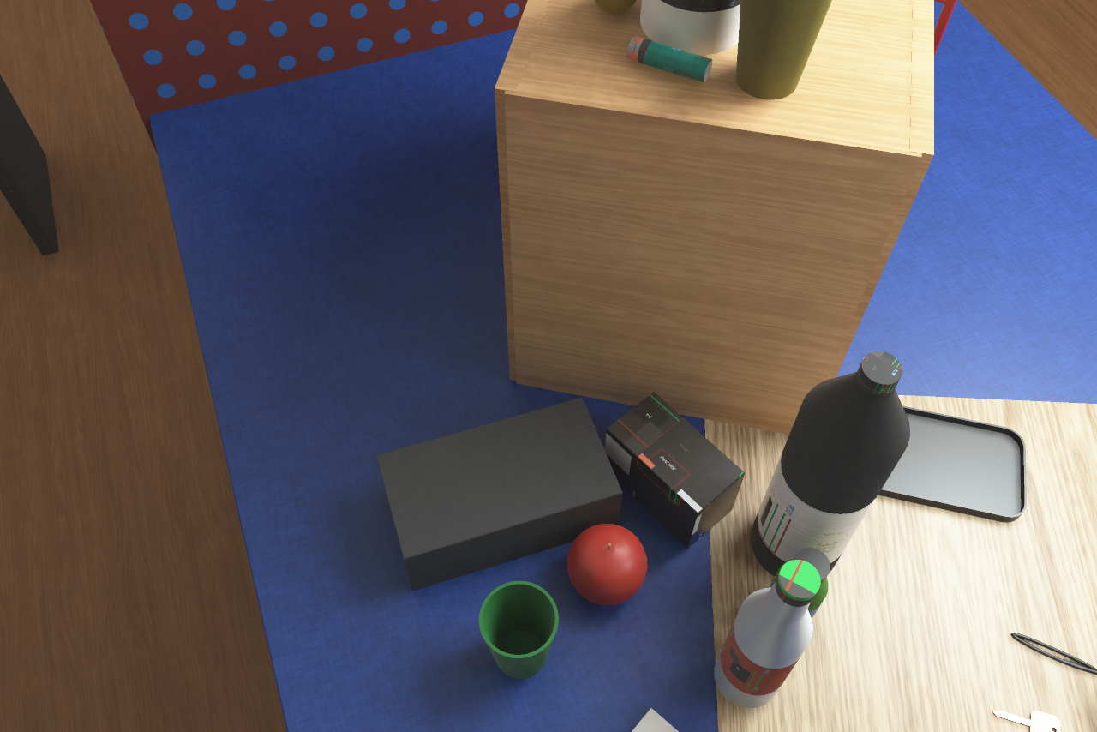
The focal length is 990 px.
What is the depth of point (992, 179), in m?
1.278
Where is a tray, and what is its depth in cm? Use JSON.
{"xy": [961, 467], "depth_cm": 103.4}
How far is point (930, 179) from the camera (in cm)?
127.7
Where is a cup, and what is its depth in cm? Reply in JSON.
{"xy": [518, 627], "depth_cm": 92.9}
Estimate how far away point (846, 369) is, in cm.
110.9
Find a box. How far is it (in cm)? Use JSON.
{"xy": [672, 469], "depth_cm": 94.3}
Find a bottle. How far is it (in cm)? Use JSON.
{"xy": [768, 637], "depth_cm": 77.1}
